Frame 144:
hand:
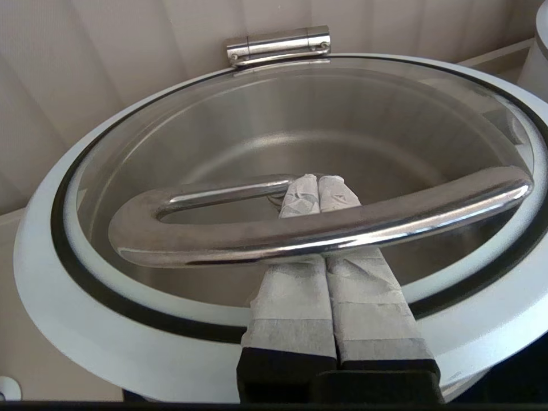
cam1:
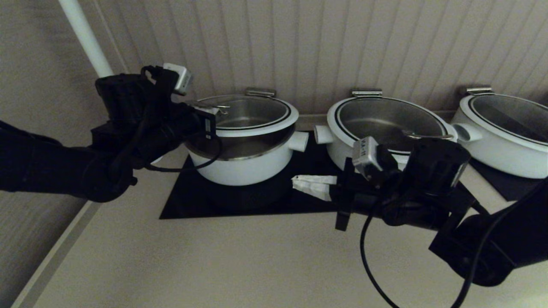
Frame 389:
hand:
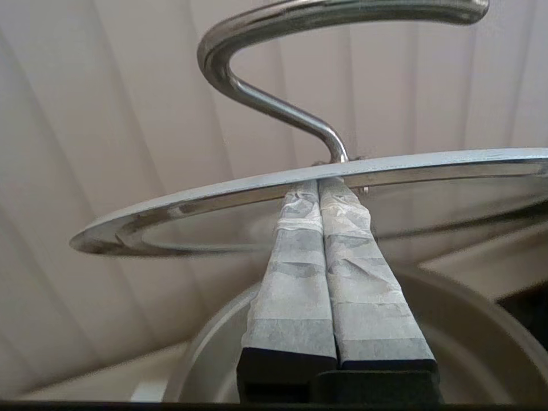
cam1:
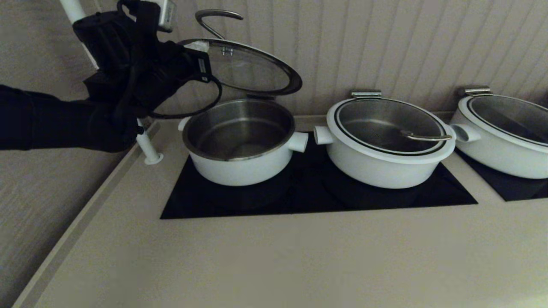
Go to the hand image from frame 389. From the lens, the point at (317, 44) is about 0.355 m away.
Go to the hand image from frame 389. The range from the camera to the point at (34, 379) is 0.473 m.
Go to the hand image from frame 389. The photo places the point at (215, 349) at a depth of 0.371 m.
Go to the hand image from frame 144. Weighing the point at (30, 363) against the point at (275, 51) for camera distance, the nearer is the point at (30, 363).
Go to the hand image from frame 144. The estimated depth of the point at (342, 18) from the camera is 0.454 m.
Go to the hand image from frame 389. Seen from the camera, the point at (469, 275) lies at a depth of 0.486 m.
